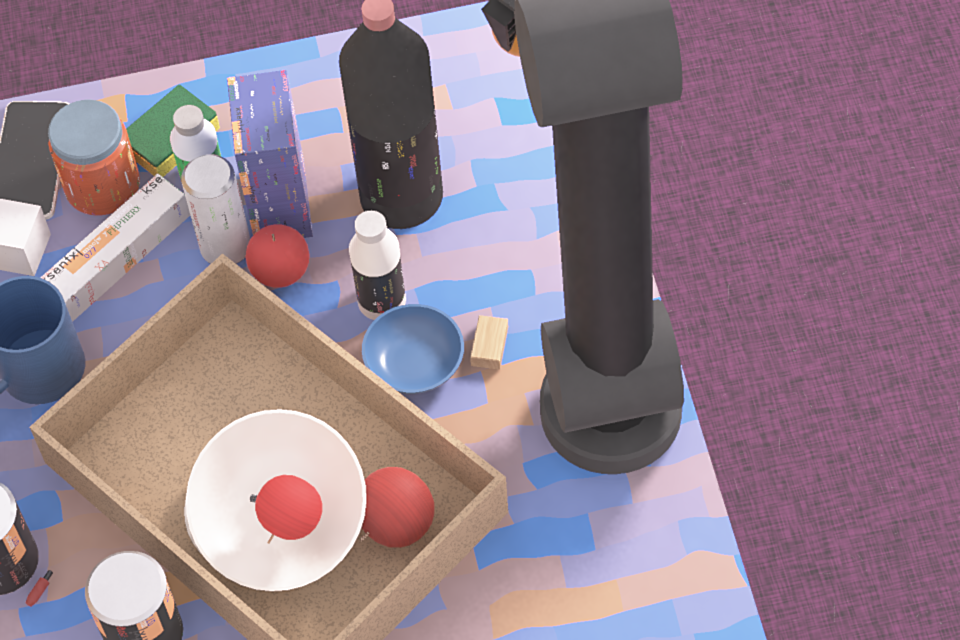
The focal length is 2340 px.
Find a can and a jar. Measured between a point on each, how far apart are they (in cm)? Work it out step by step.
Can: pixel (216, 208), depth: about 231.6 cm
Jar: pixel (93, 157), depth: about 236.3 cm
Difference in the image plane: about 14.0 cm
Depth difference = 236.3 - 231.6 = 4.7 cm
Total distance = sqrt(difference in the image plane^2 + depth difference^2) = sqrt(14.0^2 + 4.7^2) = 14.8 cm
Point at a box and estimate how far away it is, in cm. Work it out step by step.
Pixel: (269, 151)
Opposite edges: (255, 74), (280, 224)
Size in pixels = sqrt((280 - 255)^2 + (224 - 74)^2) = 152 px
True size: about 16.0 cm
Distance from the camera = focal length * true size / size in pixels = 2340 * 16.0 / 152 = 246.3 cm
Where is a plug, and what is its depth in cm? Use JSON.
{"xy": [38, 589], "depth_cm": 222.2}
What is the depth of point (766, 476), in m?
3.079
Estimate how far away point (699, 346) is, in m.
3.185
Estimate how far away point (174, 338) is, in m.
2.342
